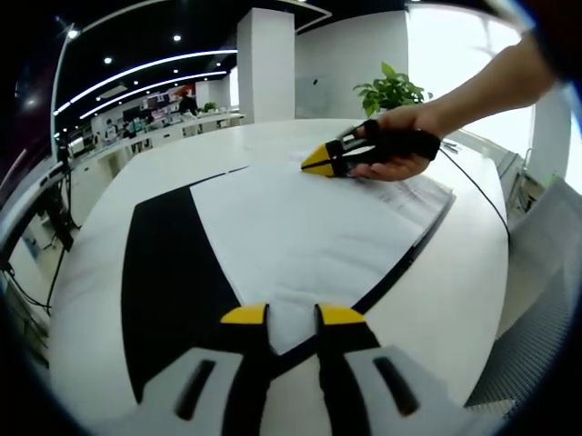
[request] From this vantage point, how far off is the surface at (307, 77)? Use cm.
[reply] 288.7 cm from the camera.
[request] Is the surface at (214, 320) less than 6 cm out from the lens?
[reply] No.
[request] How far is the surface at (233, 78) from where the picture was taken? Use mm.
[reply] Depth: 4939 mm.
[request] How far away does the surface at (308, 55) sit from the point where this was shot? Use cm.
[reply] It's about 267.3 cm away.
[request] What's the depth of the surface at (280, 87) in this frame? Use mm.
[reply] Roughly 2453 mm.
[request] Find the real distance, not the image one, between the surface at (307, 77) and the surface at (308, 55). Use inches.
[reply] Looks like 20.1 in.
